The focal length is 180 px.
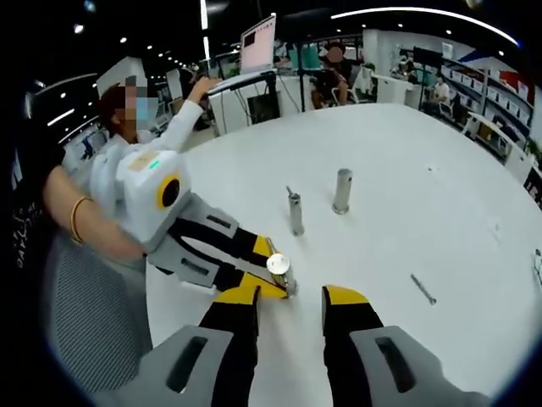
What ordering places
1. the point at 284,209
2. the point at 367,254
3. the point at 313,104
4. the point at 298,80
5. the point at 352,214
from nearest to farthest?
the point at 367,254, the point at 352,214, the point at 284,209, the point at 298,80, the point at 313,104

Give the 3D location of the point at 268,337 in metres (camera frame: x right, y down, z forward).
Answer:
(-0.015, 0.132, 0.144)

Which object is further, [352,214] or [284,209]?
[284,209]

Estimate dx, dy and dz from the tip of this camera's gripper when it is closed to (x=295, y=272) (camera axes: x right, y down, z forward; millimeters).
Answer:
(10, 14, 69)

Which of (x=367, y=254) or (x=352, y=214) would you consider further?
(x=352, y=214)

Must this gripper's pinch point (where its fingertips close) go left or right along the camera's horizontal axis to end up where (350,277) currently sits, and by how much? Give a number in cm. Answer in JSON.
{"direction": "right", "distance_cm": 7.2}

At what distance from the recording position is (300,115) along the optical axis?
0.572 metres

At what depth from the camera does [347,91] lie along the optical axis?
1863 mm

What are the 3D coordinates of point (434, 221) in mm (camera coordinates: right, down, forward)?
(241, 24, 207)

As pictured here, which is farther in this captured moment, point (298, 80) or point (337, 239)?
point (298, 80)

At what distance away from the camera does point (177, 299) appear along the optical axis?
0.176m

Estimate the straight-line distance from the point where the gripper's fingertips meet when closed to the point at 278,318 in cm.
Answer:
6.4

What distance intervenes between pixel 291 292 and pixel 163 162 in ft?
0.545

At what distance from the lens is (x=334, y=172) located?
31.7 centimetres

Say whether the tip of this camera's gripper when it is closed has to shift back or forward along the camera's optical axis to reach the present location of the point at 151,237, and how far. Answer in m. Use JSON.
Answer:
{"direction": "back", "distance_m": 0.019}

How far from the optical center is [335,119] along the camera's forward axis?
20.68 inches

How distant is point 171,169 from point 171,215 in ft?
0.142

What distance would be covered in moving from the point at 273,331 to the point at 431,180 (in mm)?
385

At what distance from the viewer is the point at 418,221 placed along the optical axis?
0.214 m

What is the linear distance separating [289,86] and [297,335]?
2162 millimetres

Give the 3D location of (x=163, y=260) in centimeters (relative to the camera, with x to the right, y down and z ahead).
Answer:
(-9.8, 4.5, 11.9)

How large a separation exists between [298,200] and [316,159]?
19.4 cm

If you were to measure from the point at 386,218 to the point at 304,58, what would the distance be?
5.871 ft

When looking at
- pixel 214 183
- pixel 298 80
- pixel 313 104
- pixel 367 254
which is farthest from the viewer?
pixel 313 104

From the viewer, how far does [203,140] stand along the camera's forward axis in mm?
2586

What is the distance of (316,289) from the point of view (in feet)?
0.580

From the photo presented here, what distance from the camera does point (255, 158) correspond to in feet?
1.272
